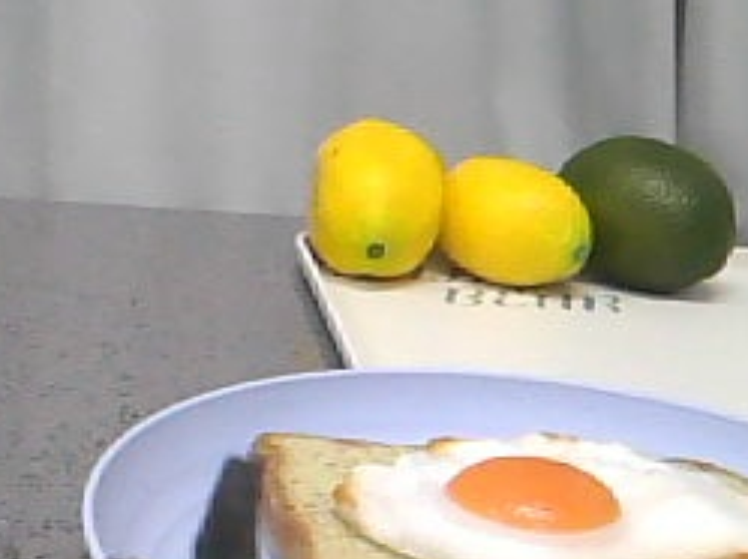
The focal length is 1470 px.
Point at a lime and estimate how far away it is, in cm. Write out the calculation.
Position in the image: (656, 199)
Edge pixels: (630, 138), (678, 290)
Size in the image = √((678 - 630)² + (290 - 138)²) = 159 px
True size ≈ 7.3 cm
Distance from the camera = focal length · true size / size in the image = 1470 · 7.3 / 159 = 67.5 cm
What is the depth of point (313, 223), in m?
0.665
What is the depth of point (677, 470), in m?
0.379
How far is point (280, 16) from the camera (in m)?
0.763
